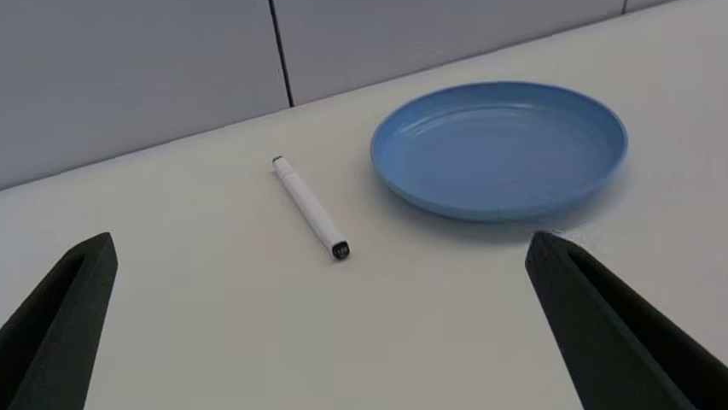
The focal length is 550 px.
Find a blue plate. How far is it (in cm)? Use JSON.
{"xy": [501, 150], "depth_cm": 47.5}
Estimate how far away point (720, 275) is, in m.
0.335
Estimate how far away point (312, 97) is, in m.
0.626
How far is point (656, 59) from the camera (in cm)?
54.3
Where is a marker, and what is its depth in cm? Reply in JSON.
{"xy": [299, 191], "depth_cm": 47.7}
